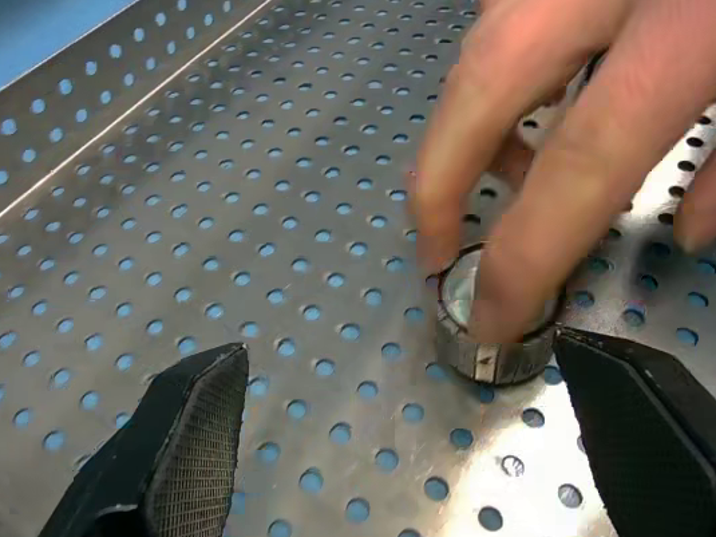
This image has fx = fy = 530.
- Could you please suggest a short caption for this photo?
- Hand reaching between gripper fingers
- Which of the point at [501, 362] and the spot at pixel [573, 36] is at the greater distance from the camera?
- the point at [501, 362]
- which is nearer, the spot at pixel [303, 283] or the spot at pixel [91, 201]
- the spot at pixel [303, 283]
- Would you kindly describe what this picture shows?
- A person's hand is holding a small, round, dark-rimmed object on a perforated metal surface, with two black gripper fingers at the lower edges of the view.
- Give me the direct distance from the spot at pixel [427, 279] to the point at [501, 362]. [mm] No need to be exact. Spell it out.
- forty-four millimetres
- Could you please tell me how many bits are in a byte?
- Eight bits
